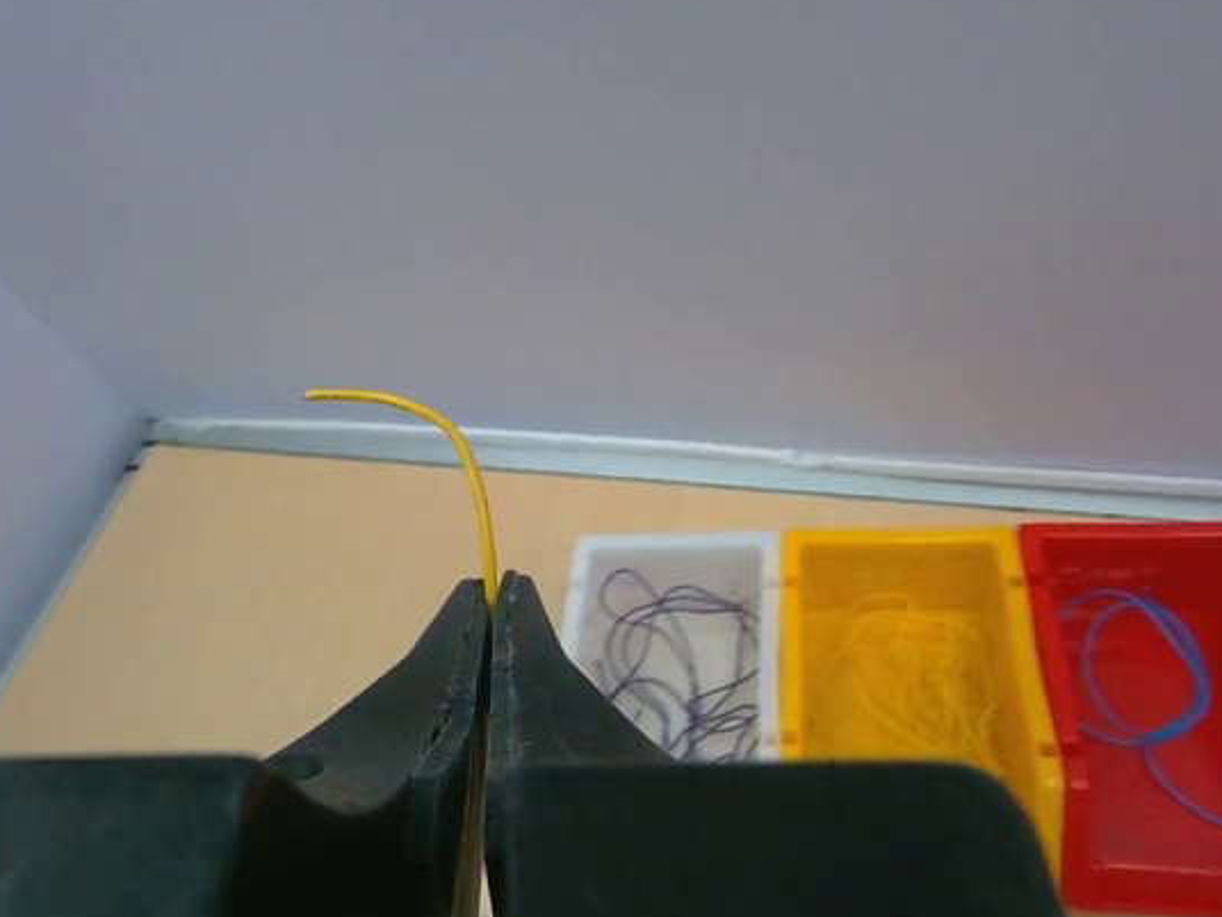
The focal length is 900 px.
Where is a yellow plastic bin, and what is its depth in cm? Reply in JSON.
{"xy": [913, 660], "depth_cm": 51.2}
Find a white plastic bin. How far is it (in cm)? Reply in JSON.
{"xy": [669, 612], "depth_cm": 55.8}
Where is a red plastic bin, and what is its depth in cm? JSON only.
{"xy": [1141, 854], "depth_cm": 43.0}
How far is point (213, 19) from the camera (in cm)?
47.7
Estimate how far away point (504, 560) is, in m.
0.647
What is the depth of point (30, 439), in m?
0.787
